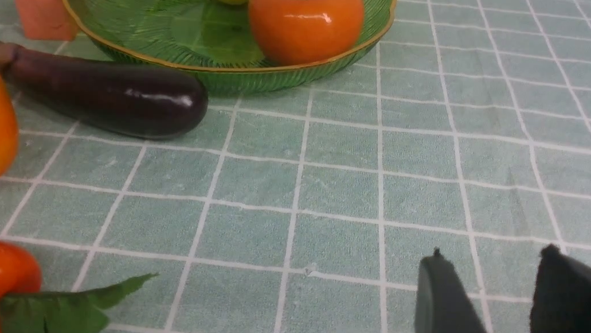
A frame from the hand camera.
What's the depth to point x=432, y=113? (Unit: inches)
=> around 14 in
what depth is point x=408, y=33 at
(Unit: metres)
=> around 0.44 m
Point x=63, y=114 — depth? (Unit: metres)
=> around 0.32 m
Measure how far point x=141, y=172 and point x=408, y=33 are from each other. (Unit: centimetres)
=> around 26 cm
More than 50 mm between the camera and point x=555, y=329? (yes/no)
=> yes
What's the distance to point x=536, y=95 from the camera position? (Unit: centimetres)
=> around 38 cm
